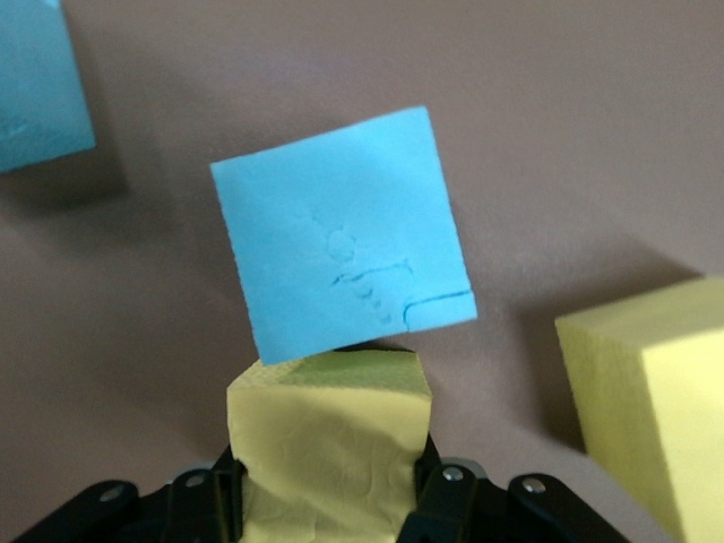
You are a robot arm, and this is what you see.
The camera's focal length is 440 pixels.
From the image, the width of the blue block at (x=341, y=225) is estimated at 6.0 cm.
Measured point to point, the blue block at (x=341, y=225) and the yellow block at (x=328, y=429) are 5.6 cm apart.
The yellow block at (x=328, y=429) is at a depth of 11.9 cm.
